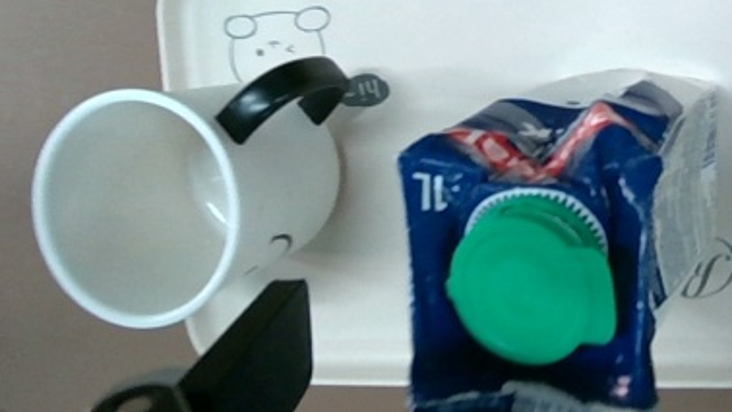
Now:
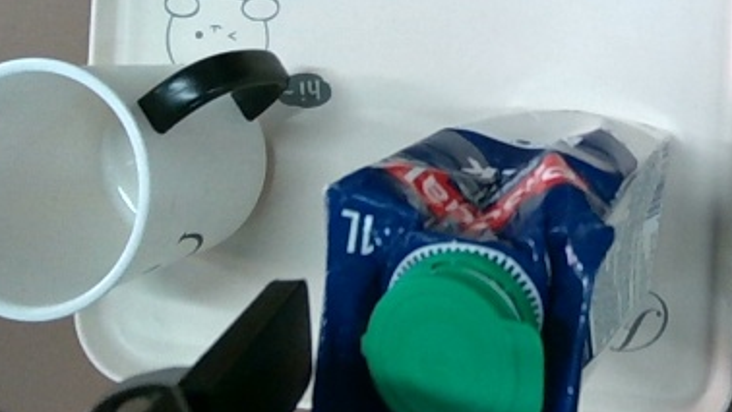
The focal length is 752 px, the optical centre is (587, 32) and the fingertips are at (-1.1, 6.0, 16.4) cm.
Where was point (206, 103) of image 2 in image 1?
[276, 111]
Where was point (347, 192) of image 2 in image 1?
[415, 157]
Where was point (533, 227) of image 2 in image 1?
[587, 166]
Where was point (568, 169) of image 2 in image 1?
[614, 113]
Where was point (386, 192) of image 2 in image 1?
[450, 153]
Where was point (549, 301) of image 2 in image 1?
[611, 231]
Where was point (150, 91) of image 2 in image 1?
[225, 107]
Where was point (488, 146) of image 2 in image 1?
[541, 110]
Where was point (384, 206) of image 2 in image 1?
[450, 165]
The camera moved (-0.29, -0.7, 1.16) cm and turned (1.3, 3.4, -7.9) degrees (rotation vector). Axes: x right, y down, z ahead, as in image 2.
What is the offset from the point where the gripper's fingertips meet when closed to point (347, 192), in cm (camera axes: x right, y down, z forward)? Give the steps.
Same point in image 1: (415, 157)
Lens distortion: small
With the camera's turn undone = (415, 157) rotated by (-1.3, -3.4, 7.9) degrees = (350, 148)
Shift in y = 148 - 192 = -44 px
Pixels from centre = 148 - 32 = 116 px
Depth = (focal length * move down - pixels from centre * move ahead) / shift = (752 * (-0.7) - 116 * 1.16) / (-44) = (-526.4 - 134.56) / (-44) = -660.96 / (-44) = 15.0 cm
Right of the camera = (x - centre x) * depth / focal length = (347 - 587) * 15.0 / 752 = -4.8 cm
Down from the camera = (y - centre y) * depth / focal length = (192 - 32) * 15.0 / 752 = 3.2 cm
From the fingertips = (right, down, depth) - fingertips = (-4.8, 3.2, 15.0) - (-1.1, 6.0, 16.4) = (-3.7, -2.8, -1.4) cm
Between the fingers? no
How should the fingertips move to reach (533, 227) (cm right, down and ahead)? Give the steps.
Same point in image 1: (587, 166)
Lens distortion: small
With the camera's turn undone = (587, 166) rotated by (-1.3, -3.4, 7.9) degrees = (523, 180)
Shift in y = 180 - 227 = -47 px
Pixels from centre = 180 - 32 = 148 px
Depth = (focal length * move down - pixels from centre * move ahead) / shift = (752 * (-0.7) - 148 * 1.16) / (-47) = (-526.4 - 171.68) / (-47) = -698.08 / (-47) = 14.9 cm
Right of the camera = (x - centre x) * depth / focal length = (533 - 587) * 14.9 / 752 = -1.1 cm
Down from the camera = (y - centre y) * depth / focal length = (227 - 32) * 14.9 / 752 = 3.9 cm
From the fingertips = (right, down, depth) - fingertips = (-1.1, 3.9, 14.9) - (-1.1, 6.0, 16.4) = (0.0, -2.1, -1.5) cm
Between the fingers? no
